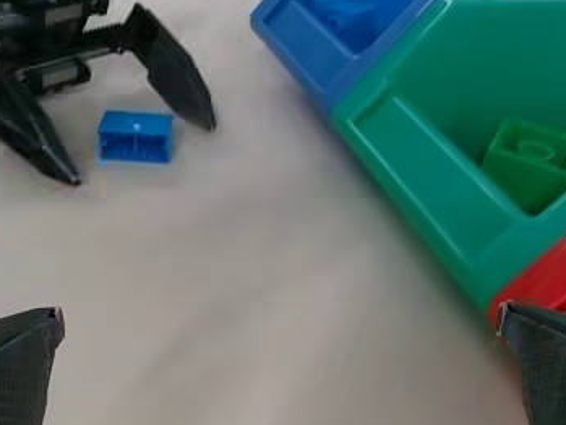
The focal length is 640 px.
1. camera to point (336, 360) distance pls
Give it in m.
0.207
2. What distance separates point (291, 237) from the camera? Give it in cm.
26.1
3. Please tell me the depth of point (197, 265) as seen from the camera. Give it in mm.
244
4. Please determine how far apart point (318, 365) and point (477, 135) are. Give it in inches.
5.8
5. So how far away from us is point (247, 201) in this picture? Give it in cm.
28.1
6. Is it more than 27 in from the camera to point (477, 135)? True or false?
False
